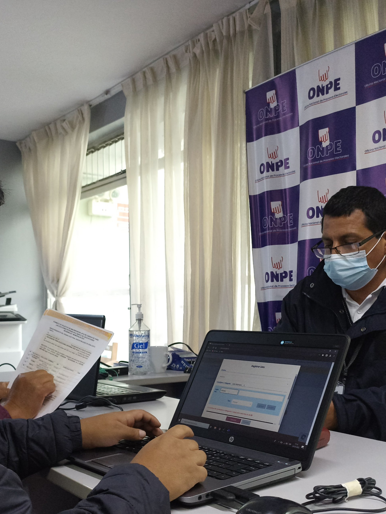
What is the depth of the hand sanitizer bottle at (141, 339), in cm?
274.4
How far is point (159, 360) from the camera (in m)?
2.816
